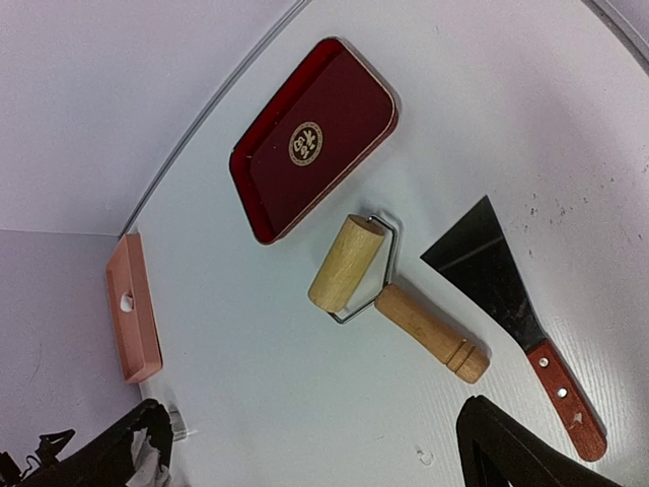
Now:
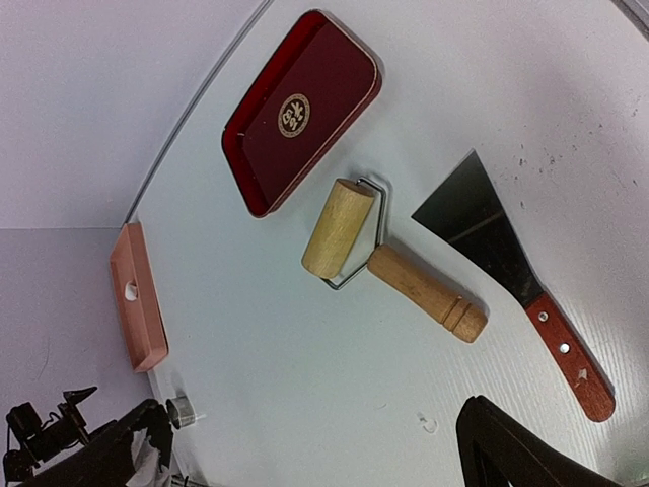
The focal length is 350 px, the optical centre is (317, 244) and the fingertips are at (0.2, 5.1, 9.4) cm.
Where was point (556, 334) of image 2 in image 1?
[554, 379]
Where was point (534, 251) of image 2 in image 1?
[539, 298]
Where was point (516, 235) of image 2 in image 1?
[523, 283]
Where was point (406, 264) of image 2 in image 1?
[413, 305]
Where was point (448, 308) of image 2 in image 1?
[452, 350]
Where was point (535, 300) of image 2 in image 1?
[537, 347]
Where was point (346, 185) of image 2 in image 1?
[357, 222]
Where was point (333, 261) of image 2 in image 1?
[340, 296]
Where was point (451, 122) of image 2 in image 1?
[466, 166]
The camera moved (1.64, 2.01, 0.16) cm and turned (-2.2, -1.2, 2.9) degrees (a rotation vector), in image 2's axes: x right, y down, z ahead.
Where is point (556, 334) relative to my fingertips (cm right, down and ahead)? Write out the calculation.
Match in image 1: (554, 379)
Lens distortion: too large to triangulate
Depth ≈ 21.3 cm
Right of the camera ≈ 17.8 cm
Down from the camera ≈ 6.7 cm
From the fingertips = (right, down, depth) − fingertips = (17.8, 6.7, 21.3) − (0.2, 5.1, 9.4) = (17.6, 1.6, 11.9) cm
Between the fingers? no
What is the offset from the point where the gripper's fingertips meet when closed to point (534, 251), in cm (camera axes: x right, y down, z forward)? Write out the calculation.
Match in image 1: (539, 298)
Lens distortion: too large to triangulate
Depth ≈ 23.6 cm
Right of the camera ≈ 16.9 cm
Down from the camera ≈ 0.5 cm
From the fingertips = (right, down, depth) − fingertips = (16.9, 0.5, 23.6) − (0.2, 5.1, 9.4) = (16.7, -4.6, 14.2) cm
Between the fingers? no
